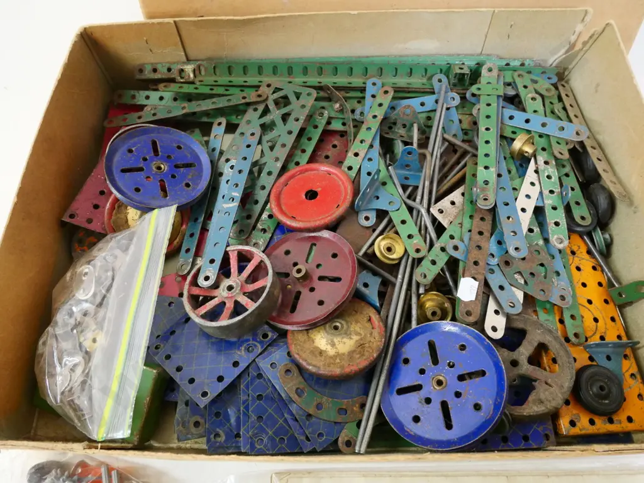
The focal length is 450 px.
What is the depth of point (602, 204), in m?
0.327
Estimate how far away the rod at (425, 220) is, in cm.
31.7
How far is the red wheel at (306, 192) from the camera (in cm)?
33.3
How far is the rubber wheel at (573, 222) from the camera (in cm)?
33.3
